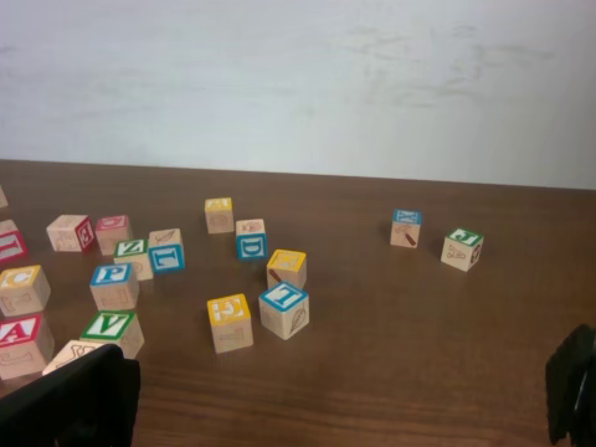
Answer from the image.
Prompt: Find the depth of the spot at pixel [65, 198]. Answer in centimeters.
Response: about 57.7 cm

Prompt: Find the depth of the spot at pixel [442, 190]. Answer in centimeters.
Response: about 58.2 cm

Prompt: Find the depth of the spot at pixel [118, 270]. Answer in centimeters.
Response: about 37.4 cm

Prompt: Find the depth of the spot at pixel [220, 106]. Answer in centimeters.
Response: about 60.9 cm

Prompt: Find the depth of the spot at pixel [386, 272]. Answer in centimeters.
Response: about 41.6 cm

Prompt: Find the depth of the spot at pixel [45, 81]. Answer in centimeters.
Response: about 63.2 cm

